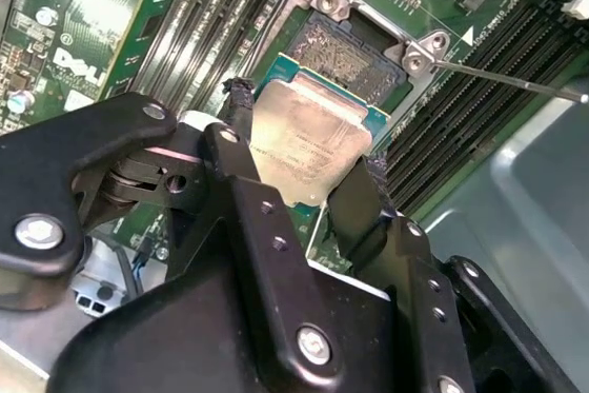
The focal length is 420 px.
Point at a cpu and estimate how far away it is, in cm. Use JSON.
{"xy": [302, 156], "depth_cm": 14.7}
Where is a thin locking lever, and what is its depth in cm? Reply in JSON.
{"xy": [522, 82], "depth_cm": 13.5}
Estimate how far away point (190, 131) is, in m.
0.11
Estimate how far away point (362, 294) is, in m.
0.09
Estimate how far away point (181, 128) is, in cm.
11.3
